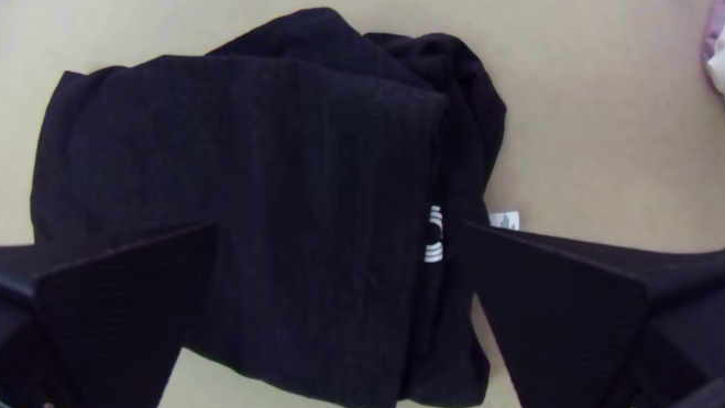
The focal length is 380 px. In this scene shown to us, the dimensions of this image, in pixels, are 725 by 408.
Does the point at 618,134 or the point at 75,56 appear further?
the point at 75,56

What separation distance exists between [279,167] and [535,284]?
0.138m

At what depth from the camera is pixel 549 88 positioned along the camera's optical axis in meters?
0.207

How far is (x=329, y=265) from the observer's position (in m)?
0.183

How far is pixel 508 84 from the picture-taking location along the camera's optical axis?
0.211 meters

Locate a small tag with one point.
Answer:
(506, 220)

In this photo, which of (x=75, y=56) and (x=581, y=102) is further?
(x=75, y=56)

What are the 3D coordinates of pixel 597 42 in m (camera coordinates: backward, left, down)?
(-0.203, -0.162, -0.101)

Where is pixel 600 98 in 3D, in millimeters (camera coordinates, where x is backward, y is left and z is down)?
(-201, -154, -60)

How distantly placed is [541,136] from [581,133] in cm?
2.8

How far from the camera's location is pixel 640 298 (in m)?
0.045

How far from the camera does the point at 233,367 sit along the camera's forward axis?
0.610 ft

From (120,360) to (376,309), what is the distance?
134 mm

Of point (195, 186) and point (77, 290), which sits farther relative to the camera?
point (195, 186)

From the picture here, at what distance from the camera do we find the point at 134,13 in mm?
266

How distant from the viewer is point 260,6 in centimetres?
24.4

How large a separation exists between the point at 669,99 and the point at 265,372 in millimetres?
307

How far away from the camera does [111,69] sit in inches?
8.54
